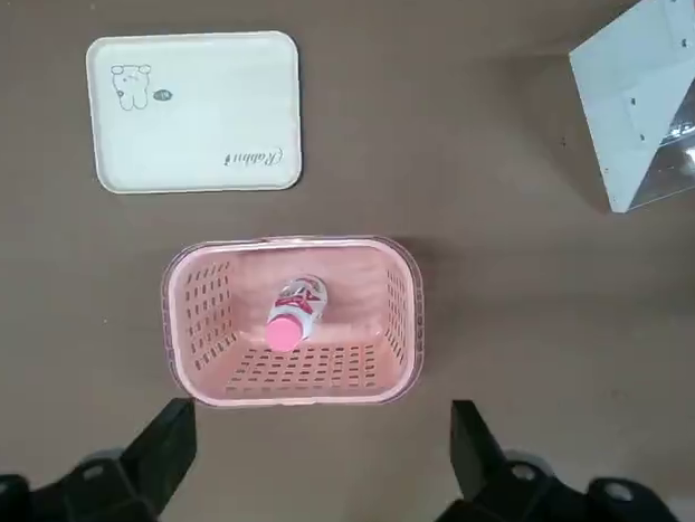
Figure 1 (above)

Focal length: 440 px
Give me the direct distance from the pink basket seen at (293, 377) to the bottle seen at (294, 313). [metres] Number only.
0.139
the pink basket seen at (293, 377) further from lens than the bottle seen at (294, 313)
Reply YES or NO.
YES.
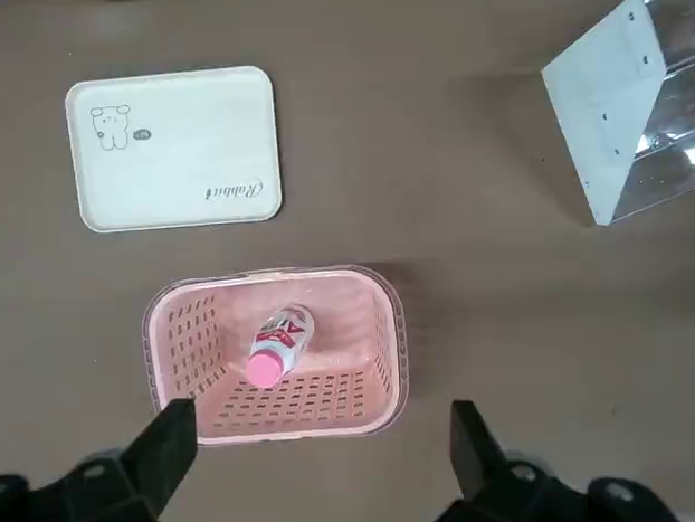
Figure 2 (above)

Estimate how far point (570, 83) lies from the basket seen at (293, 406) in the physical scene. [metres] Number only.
0.555
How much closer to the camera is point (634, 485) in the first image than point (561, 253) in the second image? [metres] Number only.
0.550
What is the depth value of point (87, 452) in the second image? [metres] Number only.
0.692
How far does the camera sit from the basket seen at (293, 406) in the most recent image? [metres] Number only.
0.571
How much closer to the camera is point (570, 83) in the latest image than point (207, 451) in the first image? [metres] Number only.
0.143
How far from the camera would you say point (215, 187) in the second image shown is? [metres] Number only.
0.645
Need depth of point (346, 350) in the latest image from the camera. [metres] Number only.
0.657
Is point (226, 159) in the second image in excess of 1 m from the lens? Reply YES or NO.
NO.
